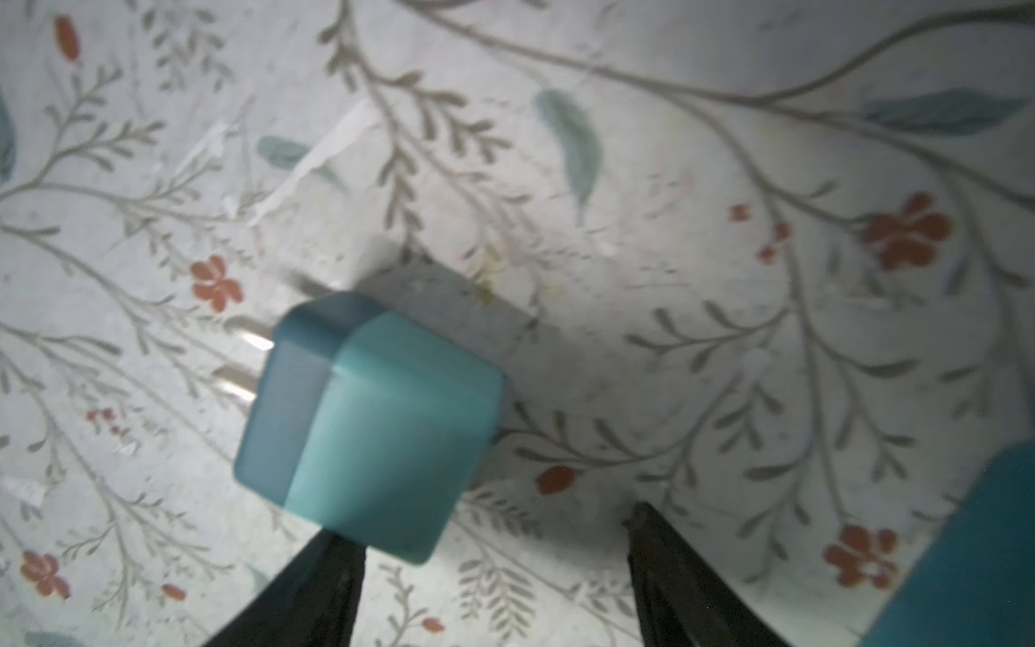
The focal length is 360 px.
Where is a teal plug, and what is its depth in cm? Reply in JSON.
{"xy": [370, 426], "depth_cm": 7.0}
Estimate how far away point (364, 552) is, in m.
0.087
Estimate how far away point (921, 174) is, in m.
0.075
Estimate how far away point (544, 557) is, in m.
0.102
